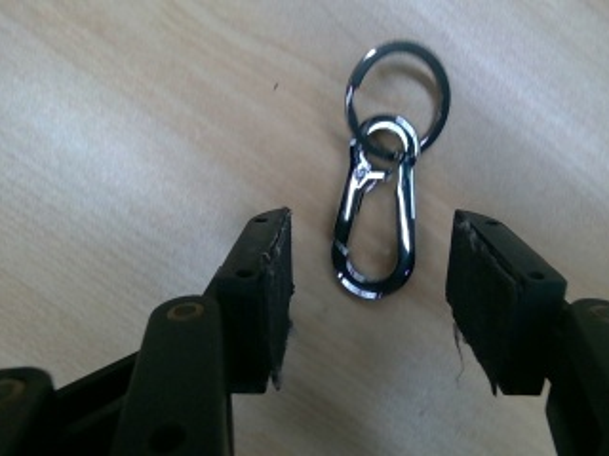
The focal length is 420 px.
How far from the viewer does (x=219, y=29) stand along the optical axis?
0.111 metres

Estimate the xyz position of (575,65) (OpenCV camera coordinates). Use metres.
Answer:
(0.075, -0.045, 0.107)

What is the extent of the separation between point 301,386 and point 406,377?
31mm

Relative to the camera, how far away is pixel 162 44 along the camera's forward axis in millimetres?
113

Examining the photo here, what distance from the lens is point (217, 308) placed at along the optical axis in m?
0.070

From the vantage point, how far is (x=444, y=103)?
110 millimetres

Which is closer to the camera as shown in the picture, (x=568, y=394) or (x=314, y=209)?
(x=568, y=394)

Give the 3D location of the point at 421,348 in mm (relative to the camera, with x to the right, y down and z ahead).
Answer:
(35, 36, 120)

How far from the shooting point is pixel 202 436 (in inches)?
1.86

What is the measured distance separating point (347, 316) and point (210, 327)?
61 mm

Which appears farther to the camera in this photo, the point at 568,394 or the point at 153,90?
the point at 153,90

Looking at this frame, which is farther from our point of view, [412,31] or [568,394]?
[412,31]

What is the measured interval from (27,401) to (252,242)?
42 mm

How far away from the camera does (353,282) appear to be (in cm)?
11.6

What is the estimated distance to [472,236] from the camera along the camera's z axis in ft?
0.273

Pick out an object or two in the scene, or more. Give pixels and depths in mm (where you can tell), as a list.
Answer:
- silver snap hook (373, 232): 116 mm
- split key ring (396, 90)

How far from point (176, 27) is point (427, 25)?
0.219 ft

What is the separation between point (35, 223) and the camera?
120 millimetres
